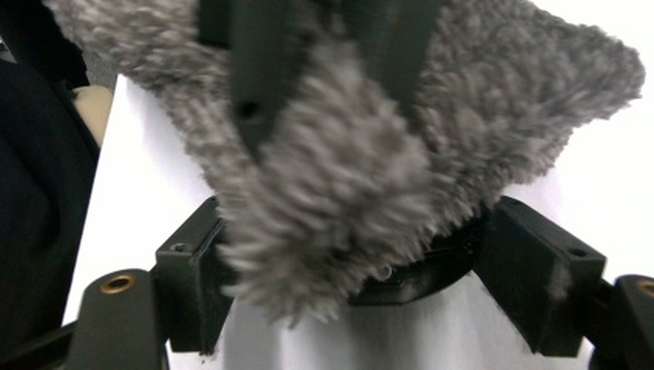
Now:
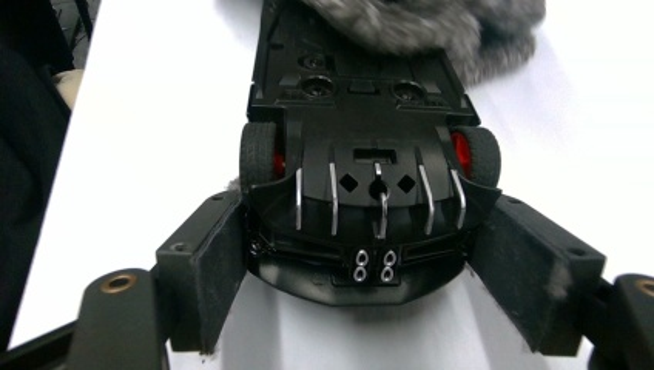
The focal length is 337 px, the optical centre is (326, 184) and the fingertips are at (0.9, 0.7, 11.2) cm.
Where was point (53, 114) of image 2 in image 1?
[71, 135]
